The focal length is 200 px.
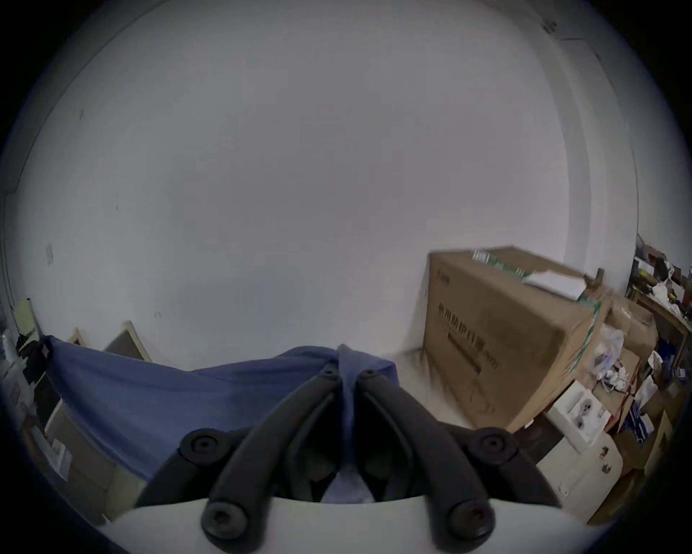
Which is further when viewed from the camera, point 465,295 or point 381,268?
point 381,268

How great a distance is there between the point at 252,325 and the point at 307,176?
1.978ft

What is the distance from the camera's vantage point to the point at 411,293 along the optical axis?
0.83 m

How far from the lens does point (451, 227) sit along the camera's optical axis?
747mm

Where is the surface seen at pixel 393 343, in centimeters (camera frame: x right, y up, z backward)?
(22.0, -31.1, -91.2)

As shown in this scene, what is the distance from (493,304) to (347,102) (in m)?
0.78

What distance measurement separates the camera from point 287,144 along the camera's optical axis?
56.2 centimetres

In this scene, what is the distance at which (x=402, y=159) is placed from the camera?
24.81 inches

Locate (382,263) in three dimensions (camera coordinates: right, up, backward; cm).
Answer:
(13.8, 5.4, -76.1)

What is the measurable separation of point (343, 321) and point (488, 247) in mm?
742

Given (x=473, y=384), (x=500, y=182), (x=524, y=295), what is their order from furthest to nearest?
(x=500, y=182) → (x=473, y=384) → (x=524, y=295)

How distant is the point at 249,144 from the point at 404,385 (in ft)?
3.49

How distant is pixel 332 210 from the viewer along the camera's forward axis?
2.184 ft

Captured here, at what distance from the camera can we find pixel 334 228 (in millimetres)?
689

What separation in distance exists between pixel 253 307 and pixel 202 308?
0.23 meters

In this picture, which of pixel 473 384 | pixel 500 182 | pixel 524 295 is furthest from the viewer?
pixel 500 182

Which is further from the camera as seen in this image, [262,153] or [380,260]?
[380,260]

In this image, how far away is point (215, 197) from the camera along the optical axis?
57.8cm

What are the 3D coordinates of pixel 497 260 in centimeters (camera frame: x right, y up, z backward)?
(58.4, 6.4, -64.8)

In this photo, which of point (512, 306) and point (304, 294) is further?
point (304, 294)

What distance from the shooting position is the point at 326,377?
90 mm

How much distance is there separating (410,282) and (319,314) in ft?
1.28

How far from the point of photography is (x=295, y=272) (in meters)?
0.72
